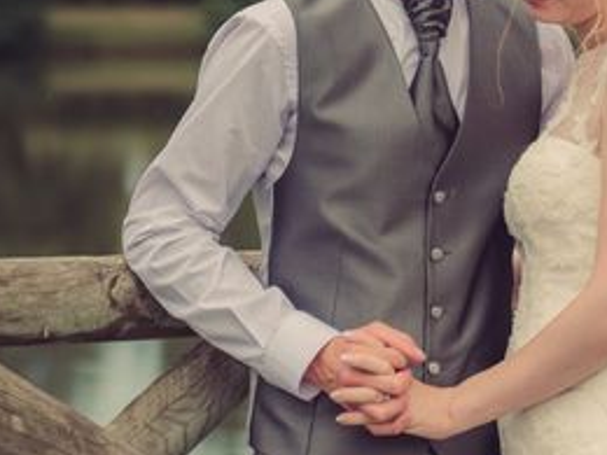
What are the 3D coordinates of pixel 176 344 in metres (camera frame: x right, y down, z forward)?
(-0.84, 0.77, 14.72)

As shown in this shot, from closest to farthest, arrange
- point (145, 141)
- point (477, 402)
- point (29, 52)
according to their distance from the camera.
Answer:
1. point (477, 402)
2. point (145, 141)
3. point (29, 52)

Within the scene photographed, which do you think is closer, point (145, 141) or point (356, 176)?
point (356, 176)

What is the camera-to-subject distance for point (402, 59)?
352 cm

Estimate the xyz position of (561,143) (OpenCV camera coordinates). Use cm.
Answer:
(39, -13, 341)

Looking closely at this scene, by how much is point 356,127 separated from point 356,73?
90mm

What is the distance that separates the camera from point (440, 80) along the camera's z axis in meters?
3.52

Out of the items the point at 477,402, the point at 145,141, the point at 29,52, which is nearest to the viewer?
the point at 477,402

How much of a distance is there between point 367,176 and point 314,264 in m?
0.17

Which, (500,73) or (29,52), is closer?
(500,73)

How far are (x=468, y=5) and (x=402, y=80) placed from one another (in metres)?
0.24

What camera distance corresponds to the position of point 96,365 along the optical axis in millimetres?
14816

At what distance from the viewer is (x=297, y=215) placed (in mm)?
3508

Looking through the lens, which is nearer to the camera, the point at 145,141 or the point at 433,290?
the point at 433,290

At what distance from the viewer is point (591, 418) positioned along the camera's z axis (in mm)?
3429

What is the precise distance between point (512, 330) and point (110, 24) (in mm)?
54412

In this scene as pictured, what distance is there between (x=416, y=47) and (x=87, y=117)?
3262 centimetres

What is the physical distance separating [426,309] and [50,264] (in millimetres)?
651

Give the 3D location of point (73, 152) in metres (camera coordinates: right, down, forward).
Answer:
(-3.08, -1.00, 29.88)

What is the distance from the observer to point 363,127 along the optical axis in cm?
345

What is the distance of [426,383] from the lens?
353 cm

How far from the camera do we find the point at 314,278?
351cm

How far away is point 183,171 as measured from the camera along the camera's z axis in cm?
349
